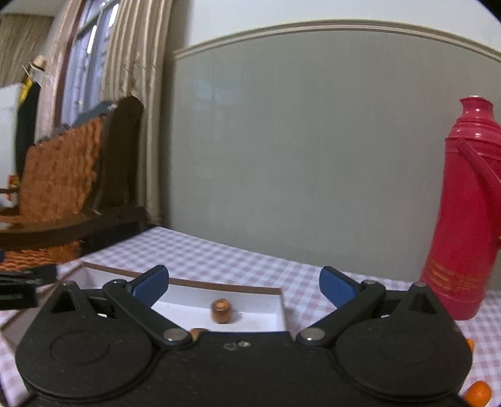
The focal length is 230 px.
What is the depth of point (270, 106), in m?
0.500
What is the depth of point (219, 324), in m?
0.289
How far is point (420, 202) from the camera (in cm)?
37.8
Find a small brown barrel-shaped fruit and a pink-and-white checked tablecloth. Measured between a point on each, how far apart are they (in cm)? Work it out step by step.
Small brown barrel-shaped fruit: at (221, 311), depth: about 28.5 cm
Pink-and-white checked tablecloth: at (219, 260), depth: about 48.8 cm
Offset across the image: about 3.6 cm
Depth offset = 48.8 - 28.5 = 20.3 cm
Distance = sqrt(offset across the image^2 + depth offset^2) = sqrt(3.6^2 + 20.3^2) = 20.6 cm
